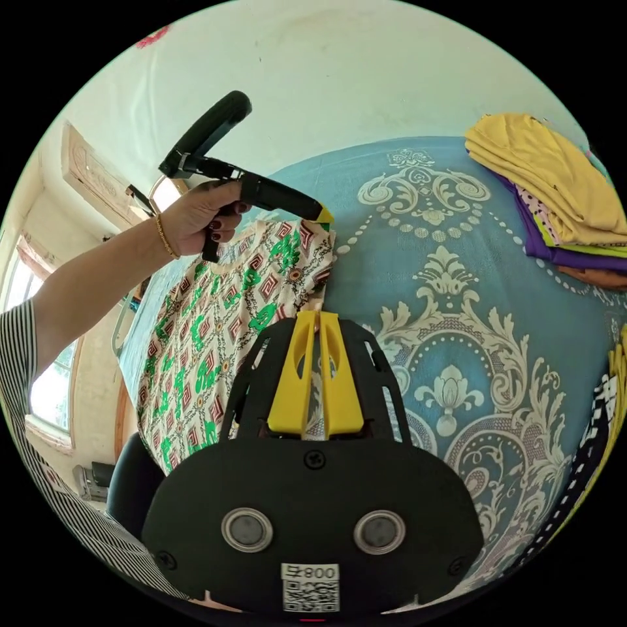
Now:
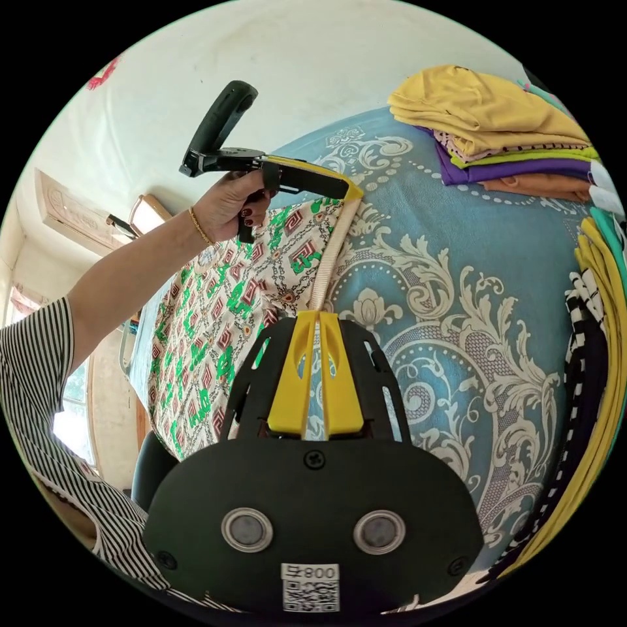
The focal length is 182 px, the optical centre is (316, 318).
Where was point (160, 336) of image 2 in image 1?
[160, 333]
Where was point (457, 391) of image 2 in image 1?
[507, 475]
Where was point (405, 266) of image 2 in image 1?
[493, 349]
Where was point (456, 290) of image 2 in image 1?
[528, 382]
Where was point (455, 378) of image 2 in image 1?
[509, 465]
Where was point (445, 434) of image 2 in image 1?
[486, 507]
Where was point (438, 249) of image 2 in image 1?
[521, 335]
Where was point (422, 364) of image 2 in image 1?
[487, 451]
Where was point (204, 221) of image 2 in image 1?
moved
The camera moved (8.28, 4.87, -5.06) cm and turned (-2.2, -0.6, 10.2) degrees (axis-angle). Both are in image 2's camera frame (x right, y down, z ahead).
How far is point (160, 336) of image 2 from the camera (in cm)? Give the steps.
Same point in image 1: (160, 333)
Lens distortion: too large to triangulate
Estimated depth ≈ 50.3 cm
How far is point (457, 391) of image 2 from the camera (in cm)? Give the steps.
Same point in image 1: (507, 475)
Lens distortion: too large to triangulate
Estimated depth ≈ 12.0 cm
